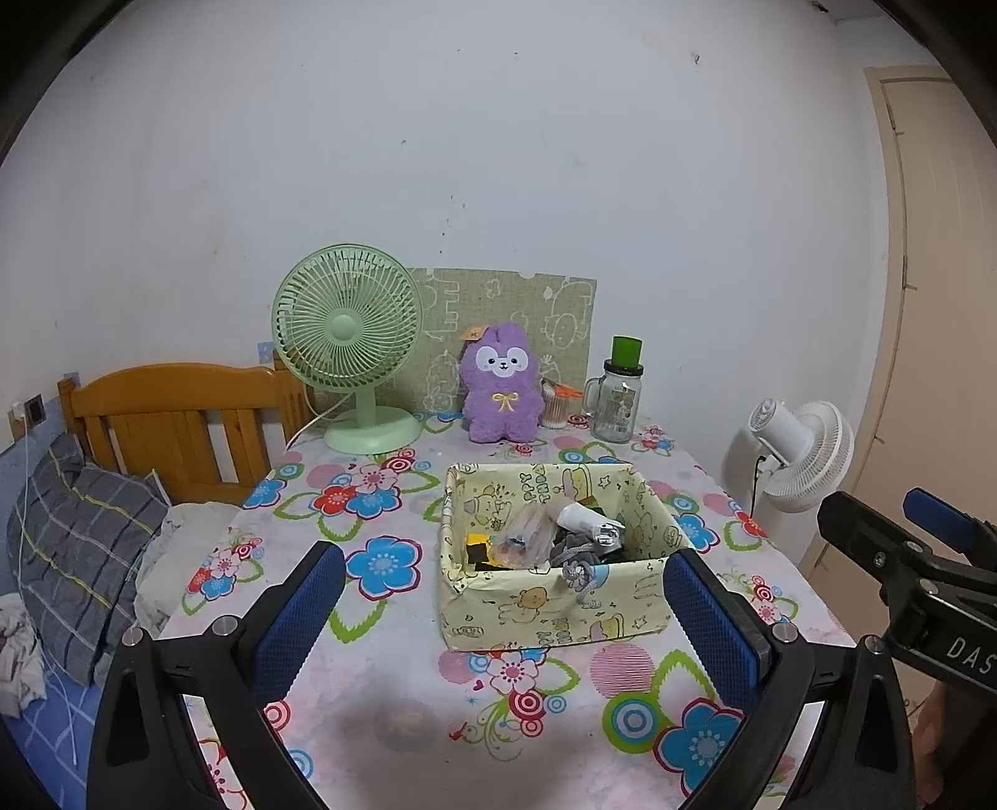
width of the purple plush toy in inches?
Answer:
4.9 inches
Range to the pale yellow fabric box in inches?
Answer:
9.7 inches
